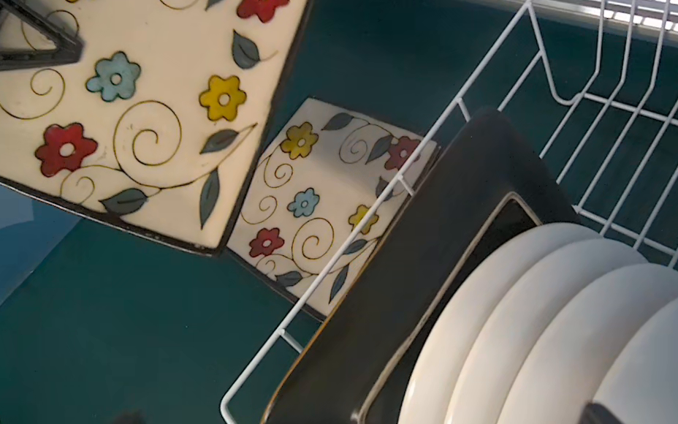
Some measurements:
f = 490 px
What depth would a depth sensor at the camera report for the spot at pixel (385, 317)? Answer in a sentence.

The scene depth at the spot at pixel (385, 317) is 25 centimeters.

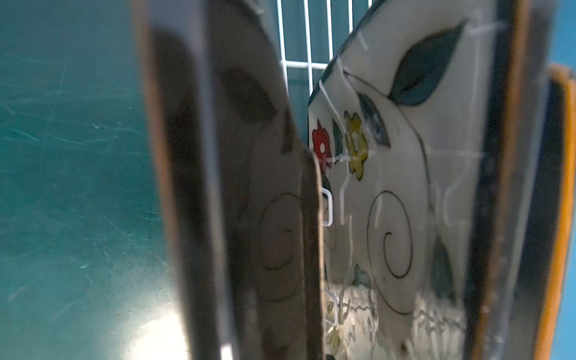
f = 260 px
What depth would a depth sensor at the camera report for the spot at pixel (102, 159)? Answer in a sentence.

The scene depth at the spot at pixel (102, 159) is 19 centimeters.

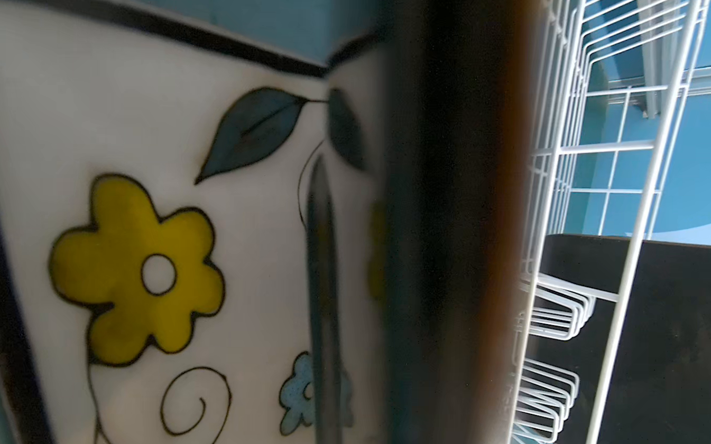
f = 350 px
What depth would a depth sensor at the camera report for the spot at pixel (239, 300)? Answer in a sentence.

The scene depth at the spot at pixel (239, 300) is 12 centimeters.

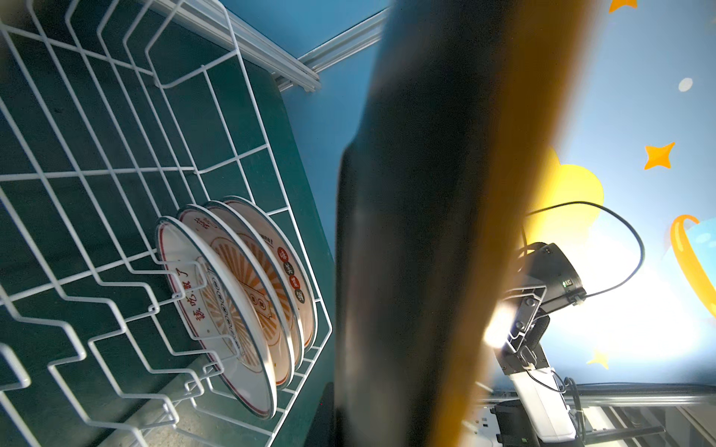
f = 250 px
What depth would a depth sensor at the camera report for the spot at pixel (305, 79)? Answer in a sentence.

The scene depth at the spot at pixel (305, 79) is 57 centimeters.

